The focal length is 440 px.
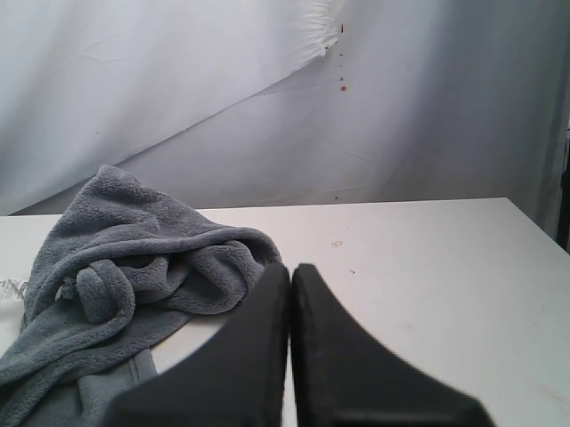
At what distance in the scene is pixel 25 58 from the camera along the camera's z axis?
2.703ft

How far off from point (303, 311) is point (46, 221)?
728 mm

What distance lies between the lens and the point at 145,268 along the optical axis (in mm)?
428

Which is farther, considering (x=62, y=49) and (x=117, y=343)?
(x=62, y=49)

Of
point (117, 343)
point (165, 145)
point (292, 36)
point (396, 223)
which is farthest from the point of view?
point (165, 145)

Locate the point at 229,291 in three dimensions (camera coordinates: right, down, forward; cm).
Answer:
(-5.4, 9.5, 43.4)

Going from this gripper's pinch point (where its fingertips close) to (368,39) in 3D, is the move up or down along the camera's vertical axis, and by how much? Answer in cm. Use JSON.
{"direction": "up", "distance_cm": 30.0}

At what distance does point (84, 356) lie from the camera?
0.370 metres

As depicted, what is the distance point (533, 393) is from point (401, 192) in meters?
0.573

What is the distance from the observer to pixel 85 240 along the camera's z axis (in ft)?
1.582

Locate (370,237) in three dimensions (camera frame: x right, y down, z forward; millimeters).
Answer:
(117, 57, 595)

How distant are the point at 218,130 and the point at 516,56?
546 mm

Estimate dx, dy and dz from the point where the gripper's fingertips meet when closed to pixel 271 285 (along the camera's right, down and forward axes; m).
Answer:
(-0.005, -0.013, -0.019)

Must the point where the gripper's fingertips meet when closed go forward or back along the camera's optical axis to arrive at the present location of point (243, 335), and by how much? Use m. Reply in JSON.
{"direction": "back", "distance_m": 0.042}

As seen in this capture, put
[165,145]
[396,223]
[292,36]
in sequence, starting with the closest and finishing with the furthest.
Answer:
[396,223] < [292,36] < [165,145]

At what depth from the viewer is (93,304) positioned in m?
0.396

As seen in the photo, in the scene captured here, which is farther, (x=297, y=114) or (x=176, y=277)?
(x=297, y=114)

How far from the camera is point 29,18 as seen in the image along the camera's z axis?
786mm

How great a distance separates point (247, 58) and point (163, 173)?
0.315 m

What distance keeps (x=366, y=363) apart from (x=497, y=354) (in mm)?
382

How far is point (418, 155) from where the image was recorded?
854mm

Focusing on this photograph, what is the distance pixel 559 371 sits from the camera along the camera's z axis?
366mm

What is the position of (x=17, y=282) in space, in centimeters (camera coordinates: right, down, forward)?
(-29.2, 9.5, 48.5)

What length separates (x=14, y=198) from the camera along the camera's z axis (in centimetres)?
99.5

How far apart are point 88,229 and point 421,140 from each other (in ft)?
1.993

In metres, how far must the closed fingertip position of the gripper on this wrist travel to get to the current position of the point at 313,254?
0.444

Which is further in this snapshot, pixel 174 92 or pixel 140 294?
pixel 174 92
